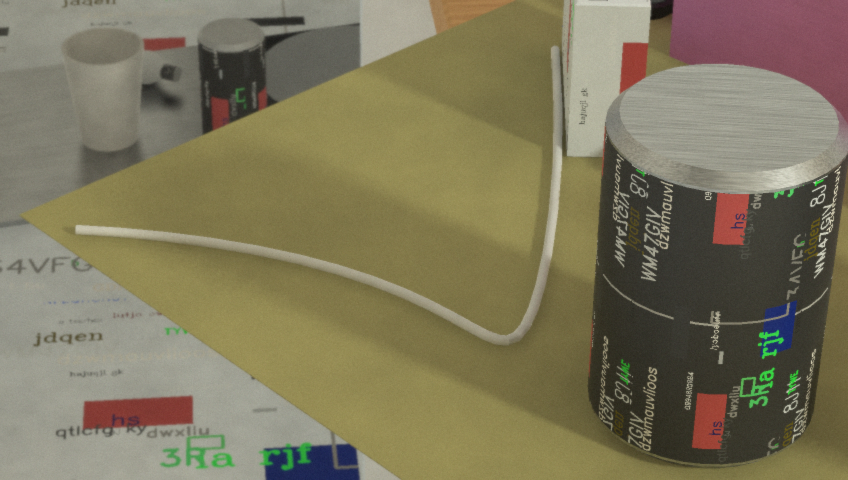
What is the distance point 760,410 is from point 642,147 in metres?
0.10

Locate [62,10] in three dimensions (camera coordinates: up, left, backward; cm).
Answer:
(26.0, 40.9, -242.6)

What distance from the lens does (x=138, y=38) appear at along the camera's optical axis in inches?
84.13

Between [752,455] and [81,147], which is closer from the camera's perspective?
[752,455]

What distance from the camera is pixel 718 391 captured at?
0.66 metres

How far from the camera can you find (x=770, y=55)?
0.87 metres

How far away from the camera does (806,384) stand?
26.62 inches

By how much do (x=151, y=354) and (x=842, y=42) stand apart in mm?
1121

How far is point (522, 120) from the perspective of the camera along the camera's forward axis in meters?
0.87

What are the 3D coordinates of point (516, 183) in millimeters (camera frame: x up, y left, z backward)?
(22, -36, -825)

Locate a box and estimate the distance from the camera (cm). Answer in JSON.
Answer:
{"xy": [600, 64], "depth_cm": 81.9}

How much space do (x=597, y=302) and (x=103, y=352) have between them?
4.093ft

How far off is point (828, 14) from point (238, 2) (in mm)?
1655

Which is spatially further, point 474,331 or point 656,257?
point 474,331

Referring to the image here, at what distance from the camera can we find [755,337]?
650mm

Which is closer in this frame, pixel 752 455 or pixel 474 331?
pixel 752 455

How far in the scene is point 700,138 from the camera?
0.64 m

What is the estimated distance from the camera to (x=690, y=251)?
0.63m
